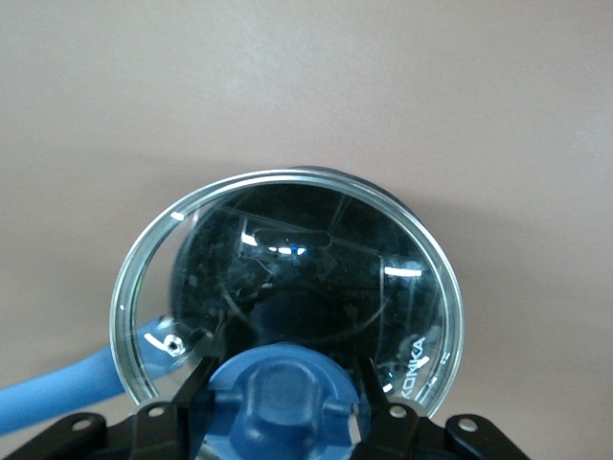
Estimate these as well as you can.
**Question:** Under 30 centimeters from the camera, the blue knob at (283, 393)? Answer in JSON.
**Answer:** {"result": true}

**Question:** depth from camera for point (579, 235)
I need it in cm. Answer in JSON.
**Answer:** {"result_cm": 31.0}

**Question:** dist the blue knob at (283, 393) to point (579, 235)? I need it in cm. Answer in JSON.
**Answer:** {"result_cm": 30.2}

